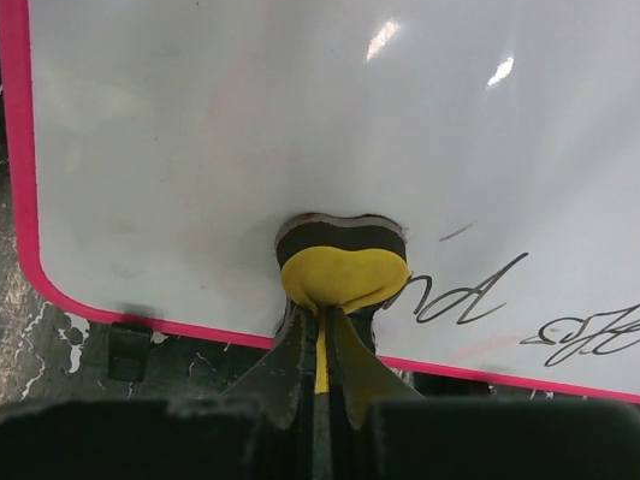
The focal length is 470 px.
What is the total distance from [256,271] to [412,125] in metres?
0.068

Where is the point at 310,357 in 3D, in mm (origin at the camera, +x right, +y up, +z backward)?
(-2, -26, -102)

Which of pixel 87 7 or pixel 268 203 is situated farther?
pixel 268 203

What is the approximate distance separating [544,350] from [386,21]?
147mm

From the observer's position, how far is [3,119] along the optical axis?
17.6 centimetres

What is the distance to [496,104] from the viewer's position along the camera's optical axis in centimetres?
12.1

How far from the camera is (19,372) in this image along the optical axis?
7.21 inches

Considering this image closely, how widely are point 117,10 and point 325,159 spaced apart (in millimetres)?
60

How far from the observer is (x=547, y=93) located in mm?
120

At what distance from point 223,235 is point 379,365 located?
0.071 metres

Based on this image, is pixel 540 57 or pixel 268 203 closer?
pixel 540 57

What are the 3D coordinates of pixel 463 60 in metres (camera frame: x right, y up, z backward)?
(0.035, 0.043, -0.114)

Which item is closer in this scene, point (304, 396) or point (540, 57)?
point (304, 396)

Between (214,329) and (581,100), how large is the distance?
136mm

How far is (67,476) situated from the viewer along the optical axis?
0.099 feet

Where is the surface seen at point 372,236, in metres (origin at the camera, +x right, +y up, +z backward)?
(0.015, 0.001, -0.134)

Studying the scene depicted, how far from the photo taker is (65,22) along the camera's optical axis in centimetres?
10.6

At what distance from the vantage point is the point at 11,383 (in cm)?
18.3

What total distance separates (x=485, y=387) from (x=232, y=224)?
5.34 inches

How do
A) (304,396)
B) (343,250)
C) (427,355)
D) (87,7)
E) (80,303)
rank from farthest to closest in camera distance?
1. (427,355)
2. (80,303)
3. (343,250)
4. (87,7)
5. (304,396)

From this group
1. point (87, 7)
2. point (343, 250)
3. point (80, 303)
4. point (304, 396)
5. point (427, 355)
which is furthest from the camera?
point (427, 355)

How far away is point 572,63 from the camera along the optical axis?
116mm

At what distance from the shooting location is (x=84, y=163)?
0.128m
